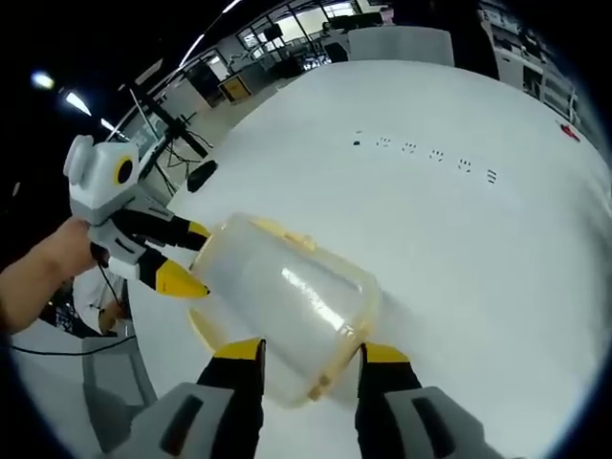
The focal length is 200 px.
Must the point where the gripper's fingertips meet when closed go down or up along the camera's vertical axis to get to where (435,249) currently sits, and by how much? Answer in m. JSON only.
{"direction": "up", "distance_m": 0.051}

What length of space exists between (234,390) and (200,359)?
0.243 m

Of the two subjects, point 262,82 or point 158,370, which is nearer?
point 158,370

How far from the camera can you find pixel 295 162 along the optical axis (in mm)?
326

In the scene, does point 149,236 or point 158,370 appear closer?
point 149,236

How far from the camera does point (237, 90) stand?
3.192 metres

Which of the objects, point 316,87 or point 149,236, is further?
point 316,87

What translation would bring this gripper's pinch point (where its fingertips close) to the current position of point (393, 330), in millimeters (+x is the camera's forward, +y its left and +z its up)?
(31, -67, -23)

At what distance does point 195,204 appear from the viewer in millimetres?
423

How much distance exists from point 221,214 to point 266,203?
0.105 meters

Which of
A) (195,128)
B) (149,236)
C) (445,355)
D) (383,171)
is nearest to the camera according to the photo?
(445,355)

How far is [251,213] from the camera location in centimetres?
30.9

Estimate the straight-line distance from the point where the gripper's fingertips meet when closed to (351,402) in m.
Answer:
0.096

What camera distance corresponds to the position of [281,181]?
31.5cm

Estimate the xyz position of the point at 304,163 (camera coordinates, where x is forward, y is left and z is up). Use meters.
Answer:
(0.314, 0.004, 0.134)

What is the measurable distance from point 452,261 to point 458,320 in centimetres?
5.9

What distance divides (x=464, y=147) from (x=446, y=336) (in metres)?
0.258

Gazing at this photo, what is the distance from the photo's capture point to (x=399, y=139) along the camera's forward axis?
0.842 feet

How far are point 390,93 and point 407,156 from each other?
0.818ft

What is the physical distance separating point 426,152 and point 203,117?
5.479 m

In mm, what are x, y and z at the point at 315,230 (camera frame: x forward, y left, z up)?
(243, -10, 16)

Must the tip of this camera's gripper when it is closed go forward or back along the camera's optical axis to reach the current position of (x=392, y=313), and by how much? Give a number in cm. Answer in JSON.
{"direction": "forward", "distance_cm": 3.9}

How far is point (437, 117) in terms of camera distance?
0.813 ft

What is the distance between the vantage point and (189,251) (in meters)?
0.345

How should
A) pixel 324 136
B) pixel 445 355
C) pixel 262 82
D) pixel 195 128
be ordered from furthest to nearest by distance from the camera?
pixel 195 128
pixel 262 82
pixel 324 136
pixel 445 355

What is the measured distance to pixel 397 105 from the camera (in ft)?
0.988

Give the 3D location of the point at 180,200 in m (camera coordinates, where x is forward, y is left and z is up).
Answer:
(0.490, 0.365, 0.127)
